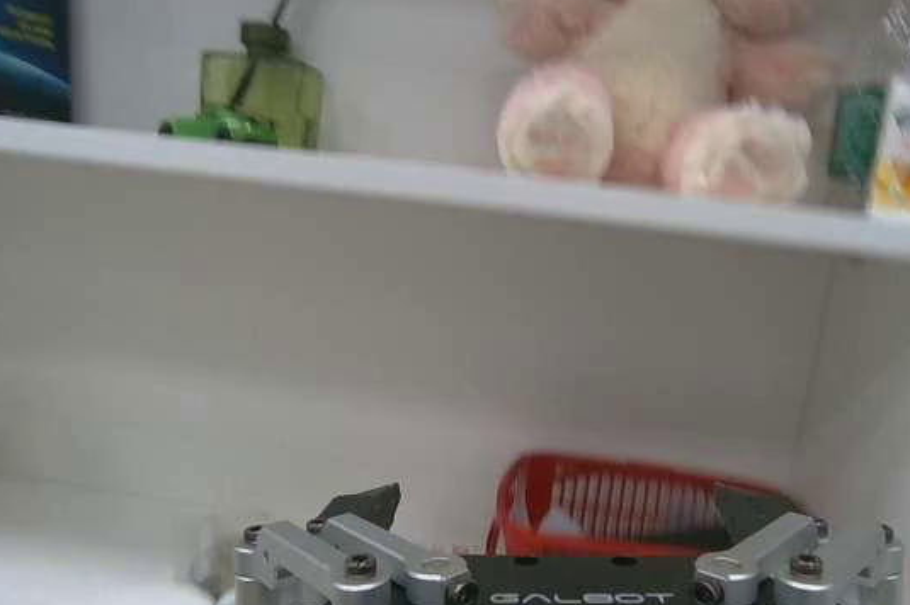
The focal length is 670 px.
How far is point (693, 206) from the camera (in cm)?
35.3
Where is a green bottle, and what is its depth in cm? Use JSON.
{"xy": [264, 84], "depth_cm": 56.0}
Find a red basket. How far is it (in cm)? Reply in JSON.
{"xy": [623, 502], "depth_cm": 62.1}
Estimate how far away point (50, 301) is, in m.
0.66
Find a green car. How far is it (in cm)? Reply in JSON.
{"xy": [225, 126], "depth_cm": 41.3}
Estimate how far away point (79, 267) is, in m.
0.65
